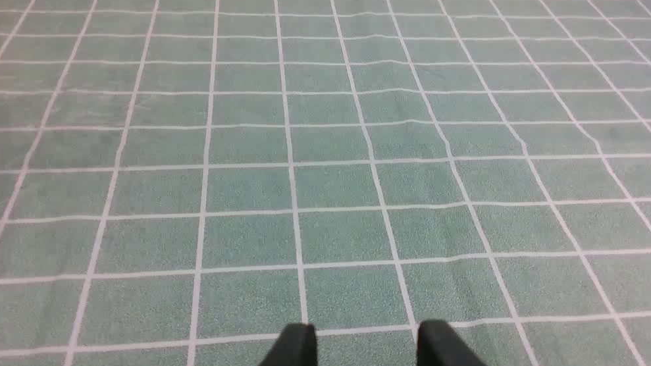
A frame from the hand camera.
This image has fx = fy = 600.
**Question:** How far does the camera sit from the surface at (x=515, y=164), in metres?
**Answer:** approx. 0.358m

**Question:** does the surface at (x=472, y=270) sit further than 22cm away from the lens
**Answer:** yes

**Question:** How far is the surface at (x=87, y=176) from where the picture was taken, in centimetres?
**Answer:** approx. 33.2cm

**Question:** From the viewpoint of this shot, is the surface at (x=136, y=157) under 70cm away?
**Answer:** yes

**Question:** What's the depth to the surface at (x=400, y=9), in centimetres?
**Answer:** approx. 51.3cm

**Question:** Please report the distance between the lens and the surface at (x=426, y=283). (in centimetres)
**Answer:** approx. 28.3cm

